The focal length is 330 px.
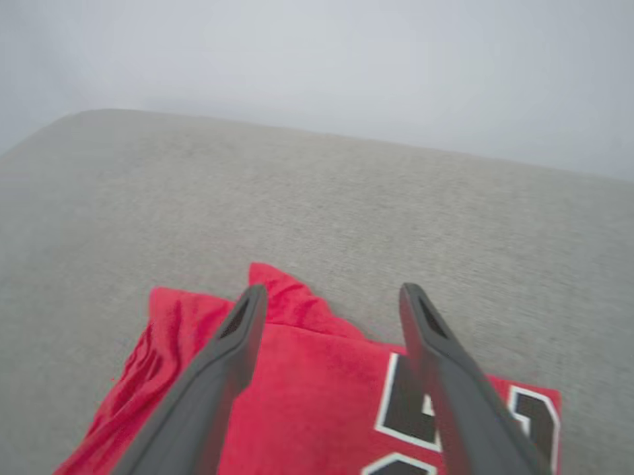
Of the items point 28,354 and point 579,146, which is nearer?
point 28,354

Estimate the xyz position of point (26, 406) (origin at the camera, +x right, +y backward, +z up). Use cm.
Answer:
(-20.8, -22.7, -12.1)

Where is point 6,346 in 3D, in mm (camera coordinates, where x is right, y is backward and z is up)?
(-254, -260, -89)

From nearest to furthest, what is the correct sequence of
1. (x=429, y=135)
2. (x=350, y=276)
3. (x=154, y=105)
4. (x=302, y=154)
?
1. (x=350, y=276)
2. (x=302, y=154)
3. (x=429, y=135)
4. (x=154, y=105)

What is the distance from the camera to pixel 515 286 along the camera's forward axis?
0.748ft

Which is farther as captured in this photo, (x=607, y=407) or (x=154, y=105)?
(x=154, y=105)

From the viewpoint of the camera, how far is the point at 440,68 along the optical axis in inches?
17.40

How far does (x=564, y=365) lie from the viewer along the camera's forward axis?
189 mm

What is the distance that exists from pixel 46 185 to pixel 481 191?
1.676 feet

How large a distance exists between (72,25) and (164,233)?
2.151ft

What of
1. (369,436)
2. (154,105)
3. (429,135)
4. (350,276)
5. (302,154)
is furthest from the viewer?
(154,105)

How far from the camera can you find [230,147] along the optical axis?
16.02 inches

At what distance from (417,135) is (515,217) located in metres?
0.299

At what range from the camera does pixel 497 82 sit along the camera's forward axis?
0.424m

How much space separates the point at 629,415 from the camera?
0.167 meters

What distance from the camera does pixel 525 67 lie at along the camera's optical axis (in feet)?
1.306

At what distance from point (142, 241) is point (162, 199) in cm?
5.8

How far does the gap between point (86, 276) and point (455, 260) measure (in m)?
0.313

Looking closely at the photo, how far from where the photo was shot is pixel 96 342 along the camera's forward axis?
0.245 meters

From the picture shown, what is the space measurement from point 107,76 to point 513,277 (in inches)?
34.65

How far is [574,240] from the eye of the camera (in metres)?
0.249

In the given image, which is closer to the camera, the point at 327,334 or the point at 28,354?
the point at 327,334

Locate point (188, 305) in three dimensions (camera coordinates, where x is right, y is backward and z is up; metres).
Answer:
(-0.075, -0.191, -0.040)
